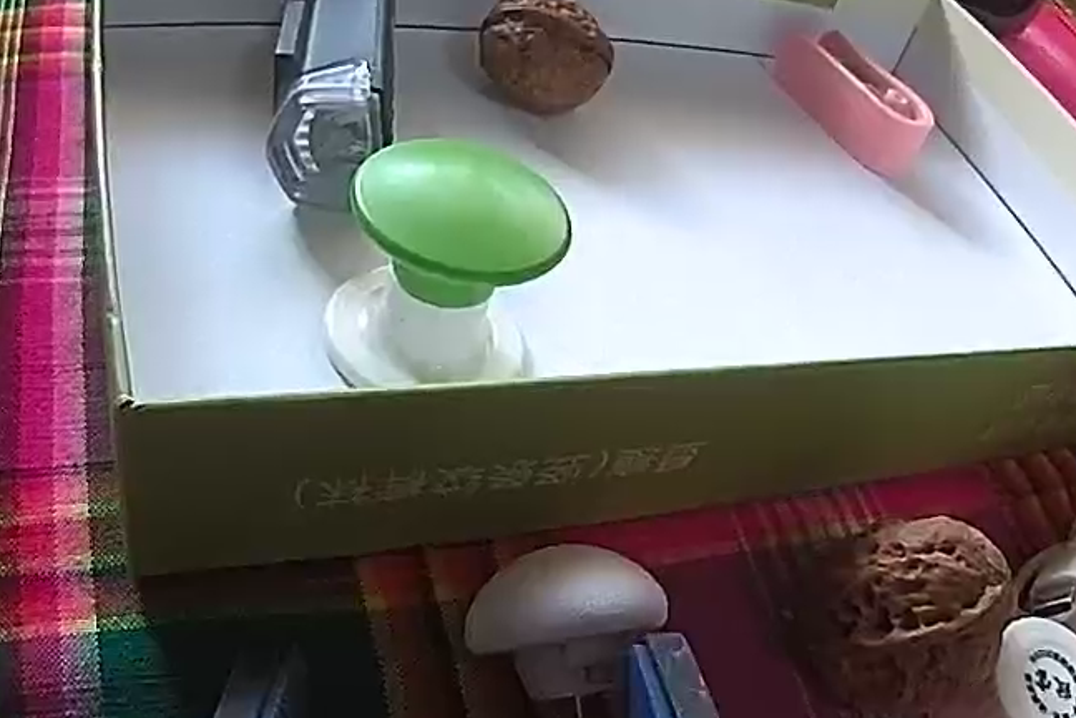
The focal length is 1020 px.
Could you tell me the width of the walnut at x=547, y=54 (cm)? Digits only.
3.0
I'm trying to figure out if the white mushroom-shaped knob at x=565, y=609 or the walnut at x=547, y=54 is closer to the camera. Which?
white mushroom-shaped knob
